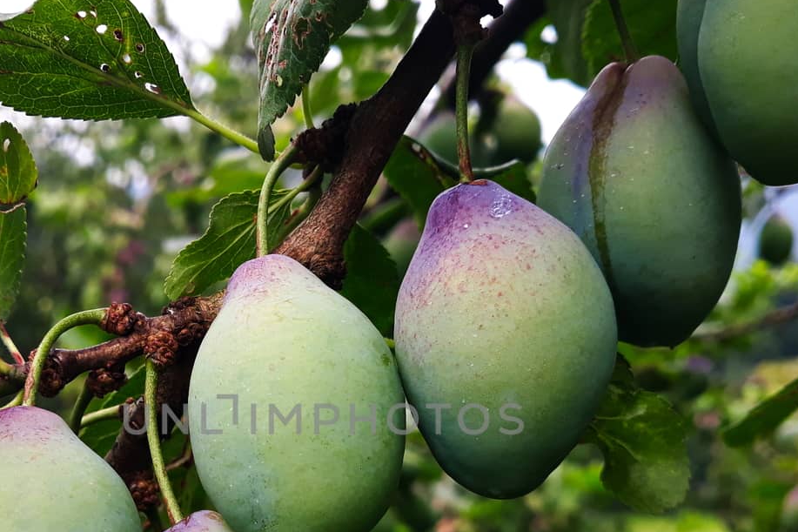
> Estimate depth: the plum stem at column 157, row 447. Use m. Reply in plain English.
The camera is 0.188 meters from the plum stem at column 157, row 447.
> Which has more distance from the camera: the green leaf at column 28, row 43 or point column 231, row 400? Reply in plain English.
It would be the green leaf at column 28, row 43.
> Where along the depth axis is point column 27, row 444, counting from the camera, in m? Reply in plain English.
It's 0.176 meters away.
